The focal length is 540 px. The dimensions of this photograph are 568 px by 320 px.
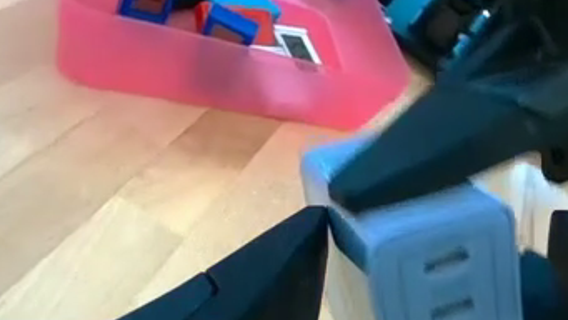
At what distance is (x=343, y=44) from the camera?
52.2cm

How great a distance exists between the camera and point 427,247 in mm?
87

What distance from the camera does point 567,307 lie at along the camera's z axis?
9.0 centimetres

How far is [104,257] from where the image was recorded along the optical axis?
1.014ft

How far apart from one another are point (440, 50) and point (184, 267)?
39.2 cm

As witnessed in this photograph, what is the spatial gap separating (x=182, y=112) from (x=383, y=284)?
12.82 inches

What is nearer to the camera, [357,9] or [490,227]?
[490,227]

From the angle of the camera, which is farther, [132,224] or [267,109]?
[267,109]

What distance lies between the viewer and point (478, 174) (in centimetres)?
9.5

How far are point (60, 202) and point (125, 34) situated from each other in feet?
0.339

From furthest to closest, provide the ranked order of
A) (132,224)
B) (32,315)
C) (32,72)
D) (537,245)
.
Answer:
(537,245), (32,72), (132,224), (32,315)

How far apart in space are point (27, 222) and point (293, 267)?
25.7 cm

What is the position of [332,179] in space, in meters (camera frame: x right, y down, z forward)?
(0.009, 0.003, 0.100)

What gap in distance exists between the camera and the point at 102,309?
0.958ft

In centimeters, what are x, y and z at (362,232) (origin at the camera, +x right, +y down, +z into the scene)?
(1.3, 1.2, 8.9)

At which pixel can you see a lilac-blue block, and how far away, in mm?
(432, 282), 88 mm

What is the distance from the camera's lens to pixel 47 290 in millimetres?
287

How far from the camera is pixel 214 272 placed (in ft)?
0.258
